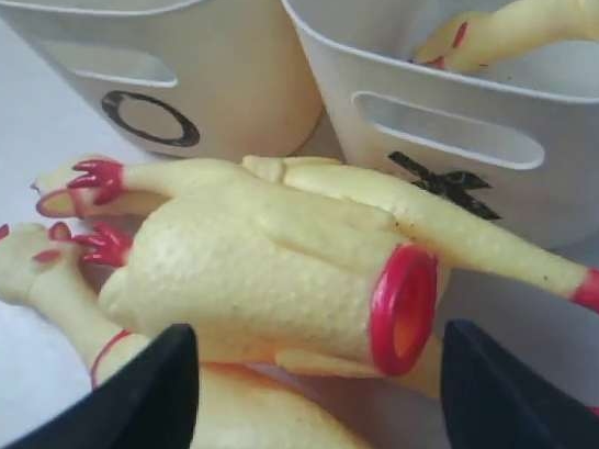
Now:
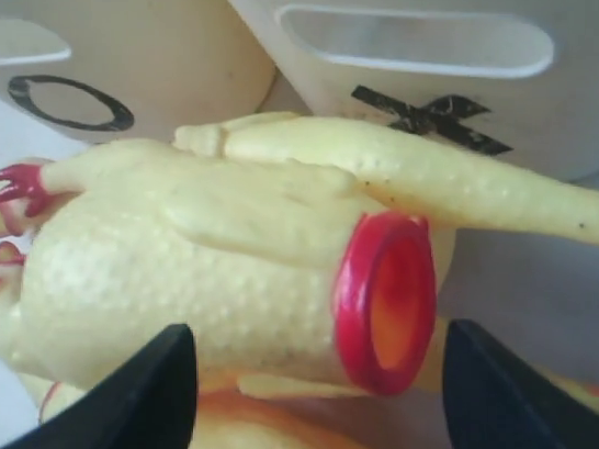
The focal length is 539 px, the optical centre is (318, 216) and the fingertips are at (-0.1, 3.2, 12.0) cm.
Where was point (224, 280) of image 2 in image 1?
[295, 274]
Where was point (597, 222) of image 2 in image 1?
[556, 277]
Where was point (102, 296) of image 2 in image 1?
[203, 272]
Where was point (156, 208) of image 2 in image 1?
[249, 215]
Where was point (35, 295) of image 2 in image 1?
[145, 263]
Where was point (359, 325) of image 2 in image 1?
[388, 319]
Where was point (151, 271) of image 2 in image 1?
[243, 259]
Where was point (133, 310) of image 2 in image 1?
[225, 285]
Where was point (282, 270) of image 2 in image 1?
[338, 273]
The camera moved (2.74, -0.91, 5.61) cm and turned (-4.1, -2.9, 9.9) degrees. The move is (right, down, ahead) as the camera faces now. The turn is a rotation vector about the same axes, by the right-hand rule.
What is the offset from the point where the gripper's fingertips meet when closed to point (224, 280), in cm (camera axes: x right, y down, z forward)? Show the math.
Same point in image 1: (295, 274)
Lens distortion: small
Without the rotation = (295, 274) rotated by (4.1, 2.9, -9.9) degrees = (329, 236)
Shift in x = 329 - 224 = 105 px
Pixels from centre = 329 - 318 = 11 px
Depth = (focal length · move right - pixels from centre · move ahead) / shift = (539 · 2.74 - 11 · 5.61) / 105 = (1476.86 - 61.71) / 105 = 1415.15 / 105 = 13.5 cm
Right of the camera = (x - centre x) · depth / focal length = (224 - 318) · 13.5 / 539 = -2.4 cm
Down from the camera = (y - centre y) · depth / focal length = (280 - 216) · 13.5 / 539 = 1.6 cm
From the fingertips = (right, down, depth) - fingertips = (-2.4, 1.6, 13.5) - (-0.1, 3.2, 12.0) = (-2.3, -1.6, 1.5) cm
Would the fingertips close on that exact spot? no
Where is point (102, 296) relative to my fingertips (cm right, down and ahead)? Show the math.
Same point in image 1: (203, 272)
Lens distortion: small
Without the rotation = (203, 272) rotated by (4.1, 2.9, -9.9) degrees = (240, 249)
Shift in x = 240 - 102 = 138 px
Pixels from centre = 240 - 318 = -78 px
Depth = (focal length · move right - pixels from centre · move ahead) / shift = (539 · 2.74 - (-78) · 5.61) / 138 = (1476.86 - (-437.58)) / 138 = 1914.44 / 138 = 13.9 cm
Right of the camera = (x - centre x) · depth / focal length = (102 - 318) · 13.9 / 539 = -5.6 cm
Down from the camera = (y - centre y) · depth / focal length = (296 - 216) · 13.9 / 539 = 2.1 cm
From the fingertips = (right, down, depth) - fingertips = (-5.6, 2.1, 13.9) - (-0.1, 3.2, 12.0) = (-5.5, -1.1, 1.9) cm
Would the fingertips close on that exact spot? no
